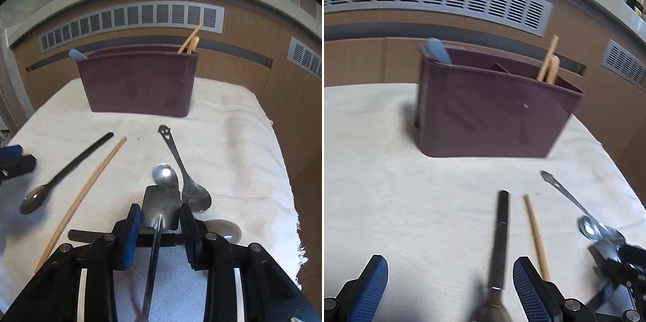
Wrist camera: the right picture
**Question:** Give me the depth of the maroon organizer at pixel (x=485, y=115). Tell me briefly.
**Answer:** 0.218 meters.

**Question:** Judging from the image, how far is the surface at (x=576, y=211) from the black spoon at pixel (x=494, y=302)? Tell me briefly.
**Answer:** Close to 0.146 meters.

**Question:** What is the depth value of the black spoon at pixel (x=494, y=302)? Tell me briefly.
**Answer:** Maybe 0.134 meters.

**Question:** From this vantage point, how far off is the surface at (x=589, y=192)? Tell me briefly.
**Answer:** Around 0.271 meters.

**Question:** The surface at (x=475, y=23) and the wooden chopstick at pixel (x=537, y=238): which one is nearer to the camera? Tell me briefly.
**Answer:** The wooden chopstick at pixel (x=537, y=238) sits closer.

**Question:** Who's closer to the camera, the surface at (x=376, y=30) or the surface at (x=452, y=300)? Tell me briefly.
**Answer:** That's the surface at (x=452, y=300).

**Question:** Of the surface at (x=627, y=108) and the surface at (x=581, y=44), which is a longer way from the camera? Tell me briefly.
**Answer:** The surface at (x=627, y=108), I'd say.

**Question:** Give the depth of the surface at (x=576, y=211) relative to the camera. Tell me briefly.
**Answer:** Close to 0.236 meters.

